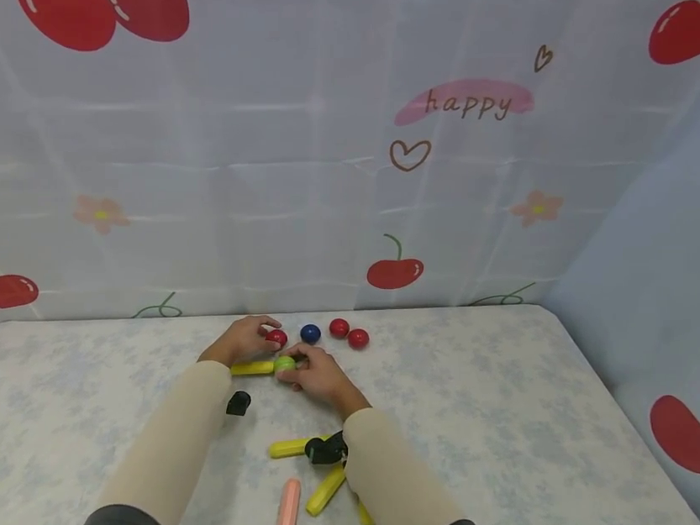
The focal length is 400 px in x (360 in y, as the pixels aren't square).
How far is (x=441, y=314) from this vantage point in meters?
0.735

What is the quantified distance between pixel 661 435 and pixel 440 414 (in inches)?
10.87

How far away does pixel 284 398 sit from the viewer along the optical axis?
58.0 centimetres

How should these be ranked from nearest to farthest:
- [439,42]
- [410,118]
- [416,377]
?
1. [439,42]
2. [410,118]
3. [416,377]

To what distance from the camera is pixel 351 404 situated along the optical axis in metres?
0.498

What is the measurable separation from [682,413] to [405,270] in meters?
0.403

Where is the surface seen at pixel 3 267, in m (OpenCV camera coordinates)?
(-0.516, 0.008, 0.573)

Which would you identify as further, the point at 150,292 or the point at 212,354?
the point at 150,292

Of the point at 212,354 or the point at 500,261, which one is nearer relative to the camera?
the point at 212,354

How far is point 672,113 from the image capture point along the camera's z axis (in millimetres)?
486

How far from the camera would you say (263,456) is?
1.699ft

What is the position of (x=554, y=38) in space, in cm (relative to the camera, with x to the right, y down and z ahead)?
(21.6, -26.3, 42.7)

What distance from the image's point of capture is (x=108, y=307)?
2.134 feet

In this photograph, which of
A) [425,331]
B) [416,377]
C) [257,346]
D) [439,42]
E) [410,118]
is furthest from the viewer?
[425,331]

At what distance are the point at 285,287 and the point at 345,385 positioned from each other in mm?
214

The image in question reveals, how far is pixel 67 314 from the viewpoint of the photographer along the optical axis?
2.138 ft

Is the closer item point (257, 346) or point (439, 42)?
point (439, 42)

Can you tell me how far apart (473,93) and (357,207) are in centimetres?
21.0

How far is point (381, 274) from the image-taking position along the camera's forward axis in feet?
2.209

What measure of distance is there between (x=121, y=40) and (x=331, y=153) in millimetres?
246

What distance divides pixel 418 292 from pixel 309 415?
294mm

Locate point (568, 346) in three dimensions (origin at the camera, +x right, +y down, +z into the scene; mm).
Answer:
(363, 155, 691)

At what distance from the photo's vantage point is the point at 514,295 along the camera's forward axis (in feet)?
2.448
